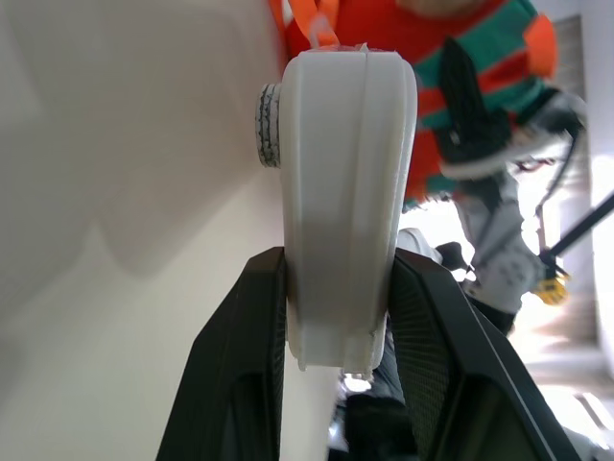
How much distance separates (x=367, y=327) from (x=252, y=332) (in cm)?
3.6

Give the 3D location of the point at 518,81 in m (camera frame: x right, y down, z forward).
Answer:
(0.166, -0.118, 0.293)

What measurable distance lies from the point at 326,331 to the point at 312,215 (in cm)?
3.2

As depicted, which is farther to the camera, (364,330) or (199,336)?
(364,330)

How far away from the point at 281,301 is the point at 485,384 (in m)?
0.04

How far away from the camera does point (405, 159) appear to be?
2.96 inches

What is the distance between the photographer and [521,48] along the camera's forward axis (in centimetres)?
28.8

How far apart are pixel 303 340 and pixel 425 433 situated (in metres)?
0.04

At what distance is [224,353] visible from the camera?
62 mm

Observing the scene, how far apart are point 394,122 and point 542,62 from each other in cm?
29.5

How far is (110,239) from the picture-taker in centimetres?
10.2

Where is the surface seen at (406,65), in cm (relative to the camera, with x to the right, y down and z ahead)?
(1.9, -3.2, 7.3)

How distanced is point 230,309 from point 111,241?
53 millimetres

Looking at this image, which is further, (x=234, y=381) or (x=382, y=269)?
(x=382, y=269)

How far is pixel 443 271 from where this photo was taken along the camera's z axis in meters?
0.08

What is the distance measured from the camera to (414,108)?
0.07m

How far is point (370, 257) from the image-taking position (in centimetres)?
8.1

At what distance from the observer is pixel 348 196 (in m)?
0.08

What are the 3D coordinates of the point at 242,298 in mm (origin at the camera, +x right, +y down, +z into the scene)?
(-12, 12, 71)

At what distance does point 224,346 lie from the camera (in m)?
0.06
